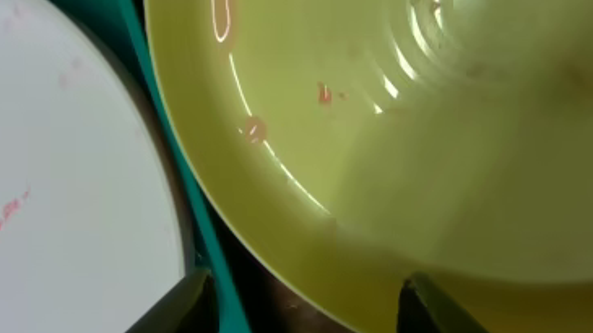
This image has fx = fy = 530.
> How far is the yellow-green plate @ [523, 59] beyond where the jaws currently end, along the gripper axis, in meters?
0.055 m.
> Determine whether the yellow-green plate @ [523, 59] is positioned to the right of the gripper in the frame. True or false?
True.
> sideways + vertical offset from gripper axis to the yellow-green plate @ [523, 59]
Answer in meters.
0.055 m right, then 0.026 m up.
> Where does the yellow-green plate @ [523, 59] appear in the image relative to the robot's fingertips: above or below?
Above.
